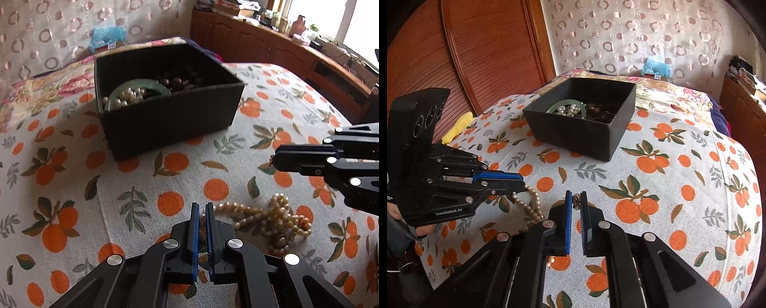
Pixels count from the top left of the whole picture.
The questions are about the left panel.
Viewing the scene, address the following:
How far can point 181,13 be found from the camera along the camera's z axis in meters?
1.582

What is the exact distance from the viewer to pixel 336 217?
13.2cm

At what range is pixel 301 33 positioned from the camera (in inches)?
38.38

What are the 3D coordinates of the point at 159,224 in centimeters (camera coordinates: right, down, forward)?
(-2.3, 5.1, 12.4)

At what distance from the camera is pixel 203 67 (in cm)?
19.9

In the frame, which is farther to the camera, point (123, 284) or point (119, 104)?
point (119, 104)

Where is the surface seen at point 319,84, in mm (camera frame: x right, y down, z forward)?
(855, -484, 918)

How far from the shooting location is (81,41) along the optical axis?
130.6cm

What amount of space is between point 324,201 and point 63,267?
24.4 centimetres

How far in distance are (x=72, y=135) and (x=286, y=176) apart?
0.757ft

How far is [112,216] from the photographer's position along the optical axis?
0.123 metres

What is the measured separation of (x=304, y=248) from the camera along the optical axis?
4.48 inches

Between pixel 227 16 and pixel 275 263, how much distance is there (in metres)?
1.874

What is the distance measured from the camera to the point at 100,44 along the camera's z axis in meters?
1.357

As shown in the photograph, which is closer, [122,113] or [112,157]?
[122,113]

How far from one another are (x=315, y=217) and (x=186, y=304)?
0.135 meters

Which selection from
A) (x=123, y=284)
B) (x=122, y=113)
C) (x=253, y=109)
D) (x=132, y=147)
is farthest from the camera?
(x=253, y=109)
